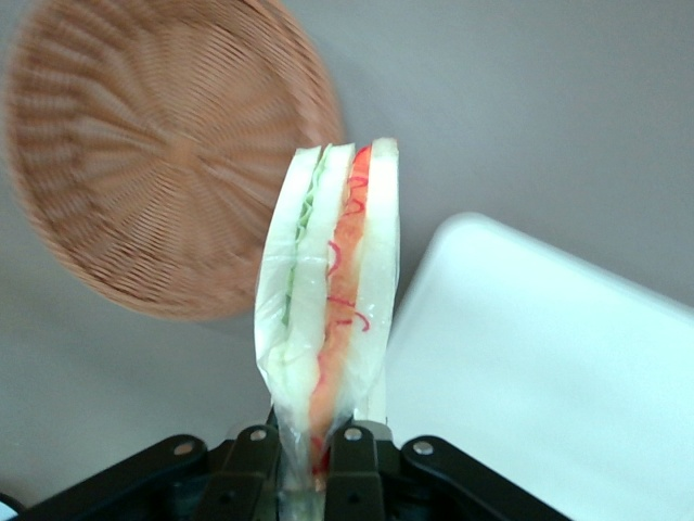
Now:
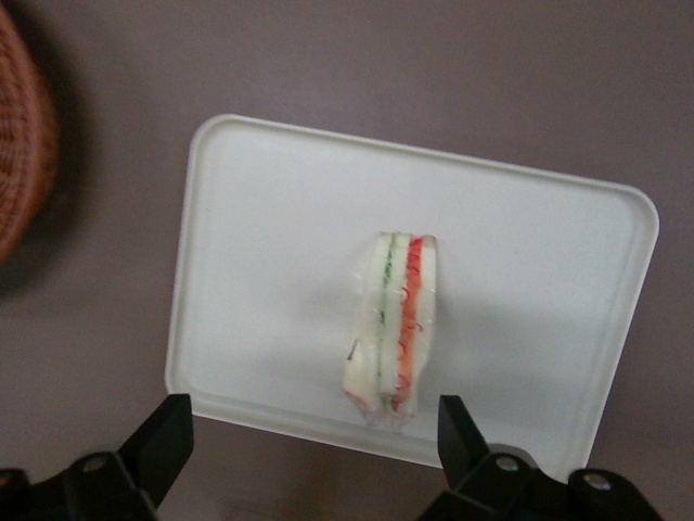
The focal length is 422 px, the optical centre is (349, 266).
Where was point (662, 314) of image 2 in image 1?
out of view
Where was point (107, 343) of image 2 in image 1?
hidden
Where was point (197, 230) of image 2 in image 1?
[418, 303]
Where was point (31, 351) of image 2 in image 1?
[230, 361]
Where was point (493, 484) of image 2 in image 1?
on the gripper
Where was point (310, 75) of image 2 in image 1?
[563, 202]
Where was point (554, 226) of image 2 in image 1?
out of view
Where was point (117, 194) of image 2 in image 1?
hidden
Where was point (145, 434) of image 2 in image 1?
on the gripper
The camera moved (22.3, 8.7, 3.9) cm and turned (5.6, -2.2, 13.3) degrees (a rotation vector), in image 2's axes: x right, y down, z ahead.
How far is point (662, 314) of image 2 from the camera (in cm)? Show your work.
Match in image 1: out of view, so can't triangulate
Depth ≈ 33.9 cm
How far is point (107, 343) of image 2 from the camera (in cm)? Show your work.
Match in image 1: hidden, so can't triangulate
Depth ≈ 38.7 cm
